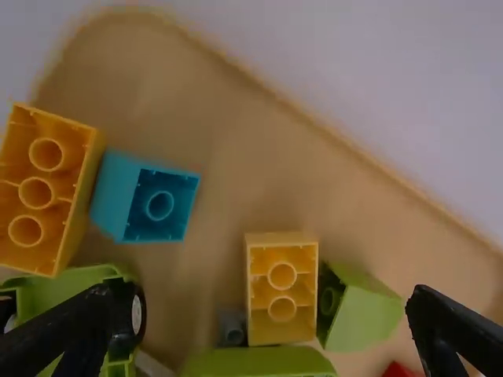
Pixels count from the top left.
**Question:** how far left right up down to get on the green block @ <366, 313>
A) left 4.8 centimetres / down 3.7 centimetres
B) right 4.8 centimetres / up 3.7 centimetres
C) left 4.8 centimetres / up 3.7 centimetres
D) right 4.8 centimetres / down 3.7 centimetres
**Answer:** D

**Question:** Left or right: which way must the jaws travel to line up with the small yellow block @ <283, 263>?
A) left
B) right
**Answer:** B

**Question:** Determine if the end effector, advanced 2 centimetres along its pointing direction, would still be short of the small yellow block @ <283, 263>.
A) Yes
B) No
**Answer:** A

